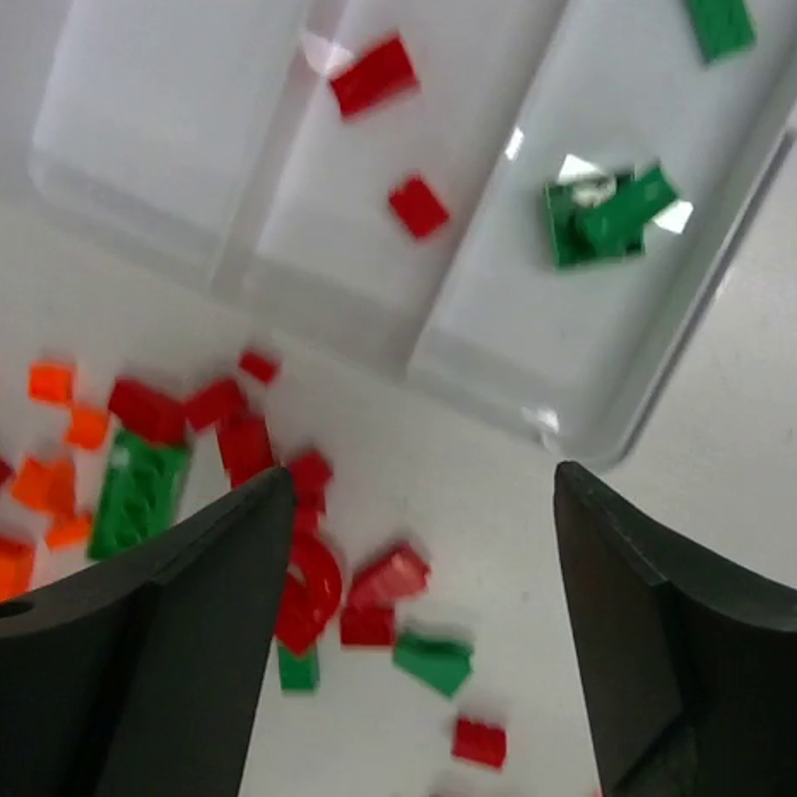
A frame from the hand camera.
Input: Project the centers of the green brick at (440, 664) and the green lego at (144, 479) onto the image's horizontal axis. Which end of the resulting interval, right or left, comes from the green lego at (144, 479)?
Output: Left.
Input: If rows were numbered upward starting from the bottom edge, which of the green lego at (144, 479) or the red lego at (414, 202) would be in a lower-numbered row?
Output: The green lego.
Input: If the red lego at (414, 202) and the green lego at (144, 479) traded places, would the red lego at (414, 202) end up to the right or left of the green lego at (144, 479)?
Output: Left.
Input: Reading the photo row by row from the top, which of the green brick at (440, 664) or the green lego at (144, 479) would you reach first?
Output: The green lego.
